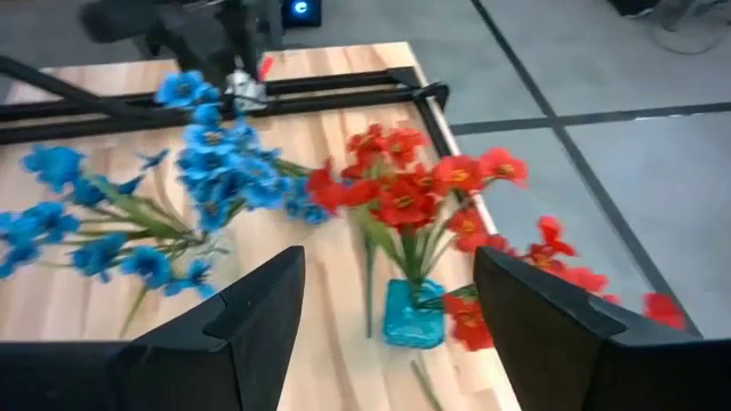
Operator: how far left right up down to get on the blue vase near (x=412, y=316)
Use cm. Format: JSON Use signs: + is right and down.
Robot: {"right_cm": 4.1, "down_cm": 20.1}
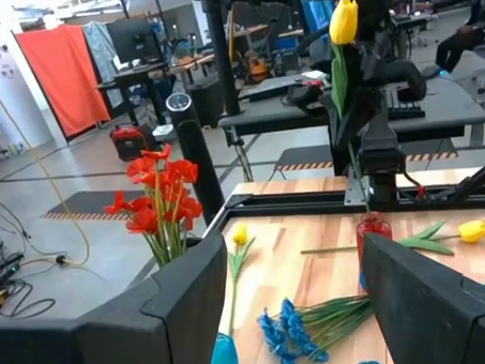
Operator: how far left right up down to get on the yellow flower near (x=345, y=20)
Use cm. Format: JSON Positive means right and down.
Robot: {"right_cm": 8.2, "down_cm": -9.9}
